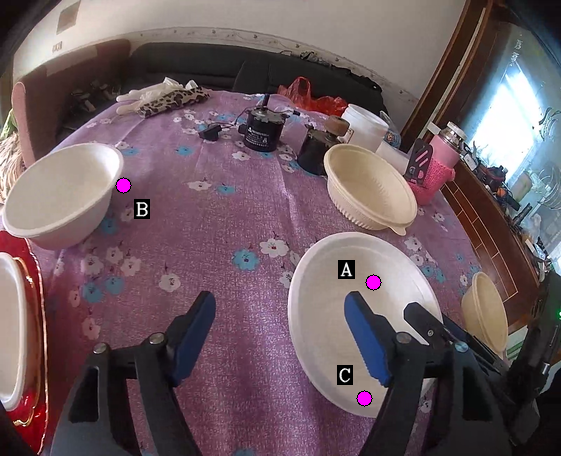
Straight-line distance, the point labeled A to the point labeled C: 4.8 inches.
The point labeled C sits 4.0 inches from the camera.
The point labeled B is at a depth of 7.9 inches.
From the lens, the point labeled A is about 7.9 inches away.
